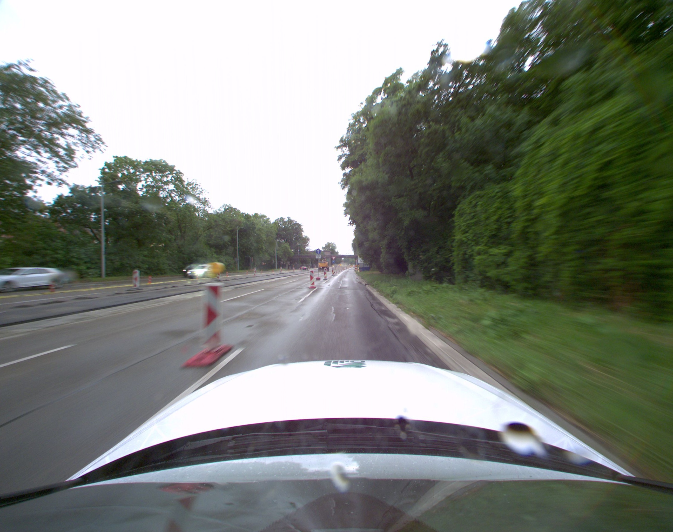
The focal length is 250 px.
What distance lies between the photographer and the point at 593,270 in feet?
16.2

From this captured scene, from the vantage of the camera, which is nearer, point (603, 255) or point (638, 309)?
point (638, 309)

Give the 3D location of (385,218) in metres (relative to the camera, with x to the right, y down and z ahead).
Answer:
(3.02, -3.08, 17.06)

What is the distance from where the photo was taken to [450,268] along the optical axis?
14489 mm

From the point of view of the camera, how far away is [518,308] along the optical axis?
5.14 metres

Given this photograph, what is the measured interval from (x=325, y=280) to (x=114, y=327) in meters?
19.5

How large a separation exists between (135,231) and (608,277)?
1490 inches

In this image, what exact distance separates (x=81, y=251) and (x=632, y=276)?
114 ft

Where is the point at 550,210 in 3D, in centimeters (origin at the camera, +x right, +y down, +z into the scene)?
(476, -121, 574)

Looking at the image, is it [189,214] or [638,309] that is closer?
[638,309]

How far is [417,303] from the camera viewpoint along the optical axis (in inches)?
299

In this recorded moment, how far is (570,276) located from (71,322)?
514 inches

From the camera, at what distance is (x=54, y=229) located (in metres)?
23.2

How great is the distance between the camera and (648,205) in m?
4.10

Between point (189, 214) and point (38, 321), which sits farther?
point (189, 214)

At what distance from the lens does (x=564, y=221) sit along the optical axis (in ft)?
17.8

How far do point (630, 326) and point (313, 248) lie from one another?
1008 inches

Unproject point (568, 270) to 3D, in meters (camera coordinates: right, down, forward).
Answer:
(4.85, 0.12, 5.37)

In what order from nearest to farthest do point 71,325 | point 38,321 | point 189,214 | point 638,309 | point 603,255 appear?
point 638,309
point 603,255
point 71,325
point 38,321
point 189,214

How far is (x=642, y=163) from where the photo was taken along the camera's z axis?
166 inches

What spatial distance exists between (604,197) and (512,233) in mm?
2638

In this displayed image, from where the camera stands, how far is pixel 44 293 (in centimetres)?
1428

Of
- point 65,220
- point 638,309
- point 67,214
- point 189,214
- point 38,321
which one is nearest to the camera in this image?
point 638,309
